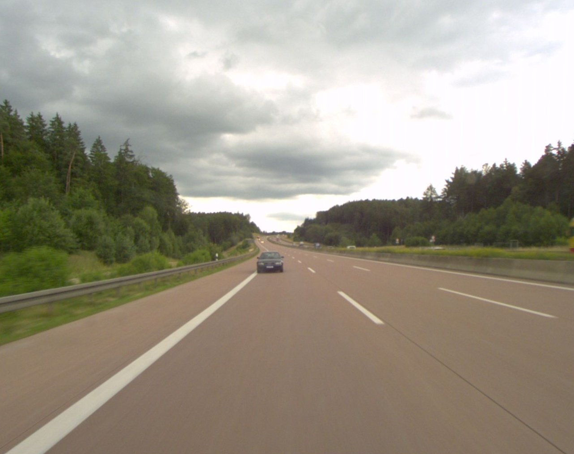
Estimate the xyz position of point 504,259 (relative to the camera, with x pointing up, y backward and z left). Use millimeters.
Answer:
(-1555, -19210, -10356)

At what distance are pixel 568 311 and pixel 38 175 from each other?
90934 millimetres

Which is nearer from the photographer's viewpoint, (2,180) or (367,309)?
(367,309)

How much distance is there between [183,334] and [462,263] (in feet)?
64.2

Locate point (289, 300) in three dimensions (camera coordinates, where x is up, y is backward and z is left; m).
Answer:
(-2.34, -12.72, -0.11)

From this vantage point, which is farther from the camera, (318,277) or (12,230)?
(12,230)

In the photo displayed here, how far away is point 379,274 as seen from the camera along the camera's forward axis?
22699 millimetres

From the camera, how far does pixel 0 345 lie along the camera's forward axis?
7.35m

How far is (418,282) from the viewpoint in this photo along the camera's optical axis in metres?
17.6

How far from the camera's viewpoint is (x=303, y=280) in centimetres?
2011

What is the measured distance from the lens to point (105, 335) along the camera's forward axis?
26.8 ft

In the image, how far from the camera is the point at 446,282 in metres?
16.9

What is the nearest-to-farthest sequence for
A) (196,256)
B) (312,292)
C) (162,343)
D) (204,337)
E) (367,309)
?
(162,343) < (204,337) < (367,309) < (312,292) < (196,256)

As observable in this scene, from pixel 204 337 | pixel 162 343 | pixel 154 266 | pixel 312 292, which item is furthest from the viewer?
pixel 154 266

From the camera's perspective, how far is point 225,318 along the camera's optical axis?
32.2 feet

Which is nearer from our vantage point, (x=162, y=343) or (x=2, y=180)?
(x=162, y=343)

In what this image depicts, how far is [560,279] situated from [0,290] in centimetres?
1947

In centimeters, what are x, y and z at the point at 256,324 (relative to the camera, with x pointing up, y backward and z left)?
(-218, -887, 67)

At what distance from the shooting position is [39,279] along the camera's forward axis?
46.3ft

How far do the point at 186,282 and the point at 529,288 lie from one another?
14933 millimetres

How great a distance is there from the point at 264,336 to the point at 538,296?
888 centimetres

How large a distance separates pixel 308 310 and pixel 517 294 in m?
6.95

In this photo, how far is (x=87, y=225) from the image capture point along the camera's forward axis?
233 feet
